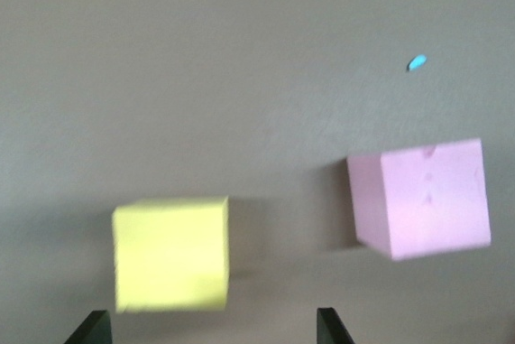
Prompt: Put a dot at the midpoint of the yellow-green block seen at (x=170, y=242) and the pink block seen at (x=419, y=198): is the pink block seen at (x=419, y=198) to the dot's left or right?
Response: right

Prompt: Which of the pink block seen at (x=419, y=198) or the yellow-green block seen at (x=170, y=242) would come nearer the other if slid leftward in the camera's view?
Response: the pink block

